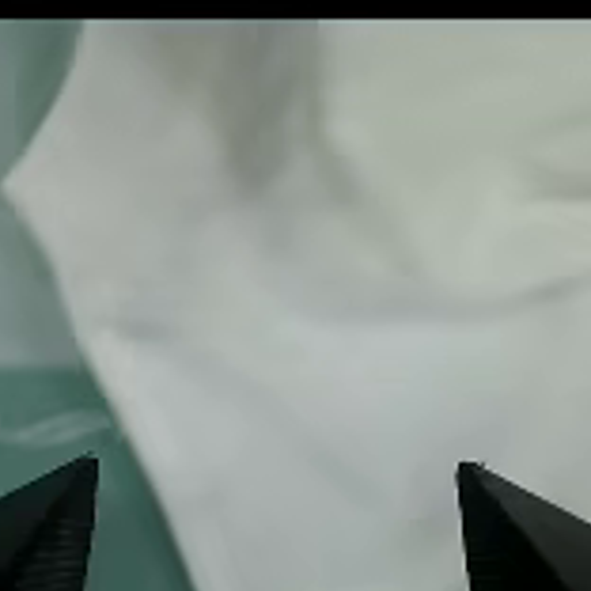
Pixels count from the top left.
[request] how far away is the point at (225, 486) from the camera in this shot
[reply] Approx. 9.5 inches.
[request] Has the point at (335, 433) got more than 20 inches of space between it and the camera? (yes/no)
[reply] No.
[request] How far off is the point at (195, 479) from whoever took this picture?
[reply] Approx. 9.3 inches.
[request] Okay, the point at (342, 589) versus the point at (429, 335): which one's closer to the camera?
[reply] The point at (429, 335).
